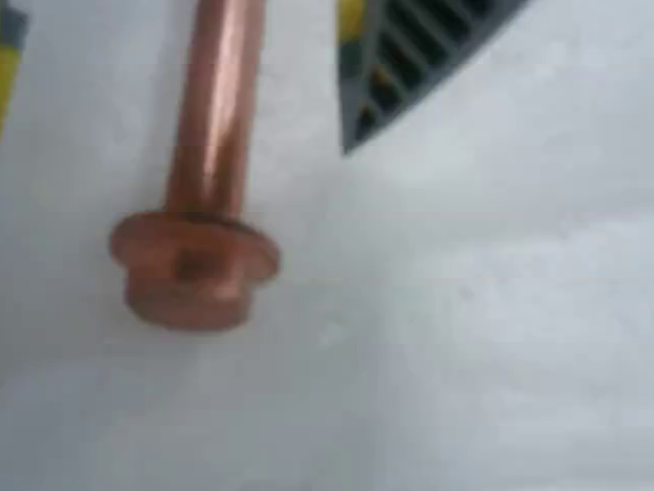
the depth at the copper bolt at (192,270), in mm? 110 millimetres
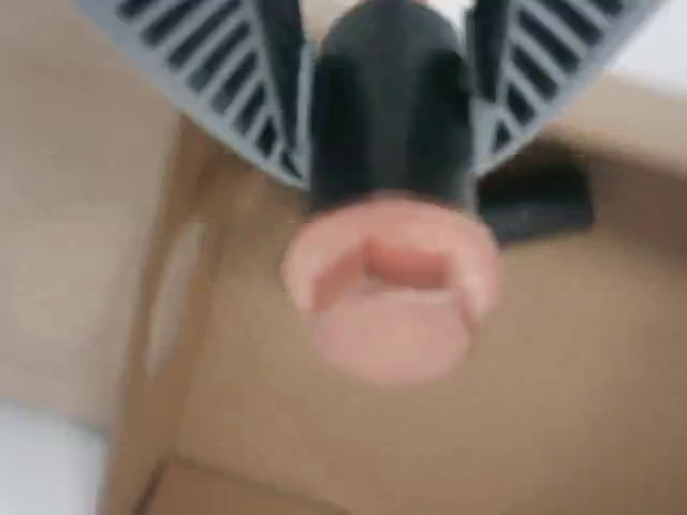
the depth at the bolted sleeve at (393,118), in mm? 104 millimetres
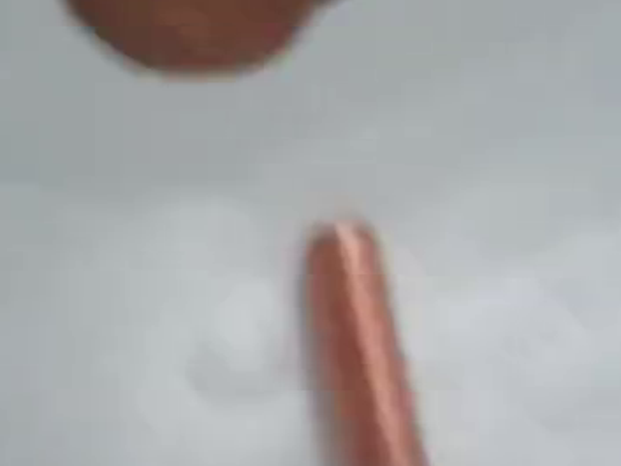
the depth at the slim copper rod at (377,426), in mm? 204 millimetres
